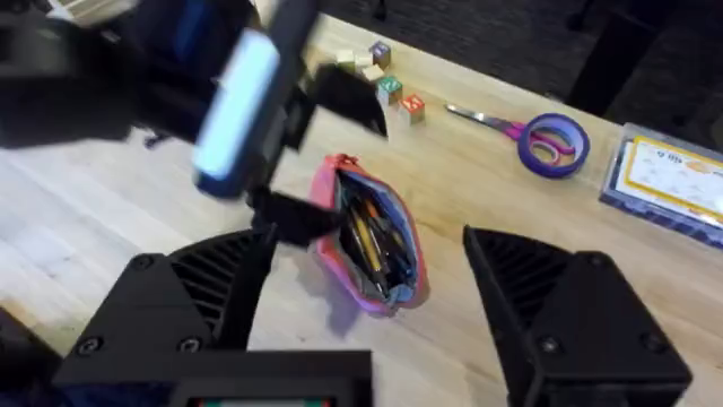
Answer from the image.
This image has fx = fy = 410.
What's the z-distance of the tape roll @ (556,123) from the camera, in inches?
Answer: 25 in
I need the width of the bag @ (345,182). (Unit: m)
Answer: 0.12 m
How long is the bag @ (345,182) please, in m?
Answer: 0.22 m
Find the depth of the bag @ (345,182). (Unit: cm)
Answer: 53 cm
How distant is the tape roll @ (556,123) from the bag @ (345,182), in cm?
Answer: 34 cm
